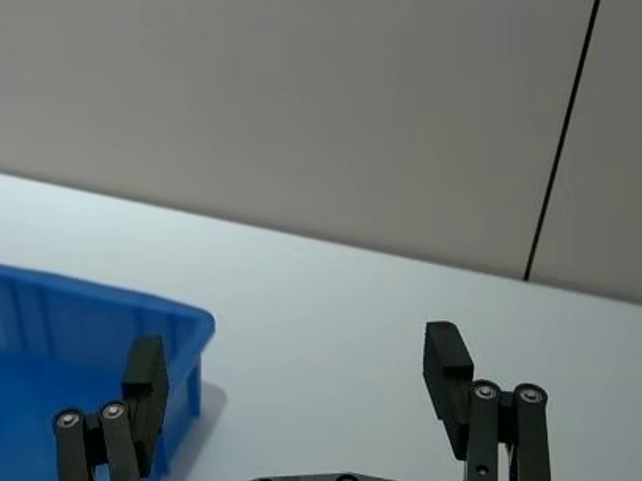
**Question:** Is pixel (126,480) or is pixel (125,41) the farther one from the camera? Tell me briefly.
**Answer:** Pixel (125,41), by depth.

**Question:** Nearer to camera: pixel (564,447), or pixel (359,63)? Tell me briefly.
**Answer:** Pixel (564,447) is closer.

**Question:** How far is pixel (99,374) from me, looking through this camera? Give it in centimetres. A rough figure will do. Tell me briefly.
**Answer:** 44 cm or so.

**Question:** Pixel (356,49) is it farther from camera than pixel (38,296)?
**Answer:** yep

**Question:** How long would a straight line from pixel (356,49) to pixel (564,447) be? Give it in centimetres. A rough figure will do. Tell me briefly.
**Answer:** They're about 34 cm apart.

**Question:** Checking: how far is pixel (99,374) from pixel (38,296)? Give it in centimetres. A rough figure will do. Tell me briefly.
**Answer:** That's roughly 7 cm.

**Question:** Please compute the straight-line distance between pixel (126,480) and pixel (125,41). Give it in centimetres. A rough figure will do. Tell me briefly.
**Answer:** roughly 54 cm

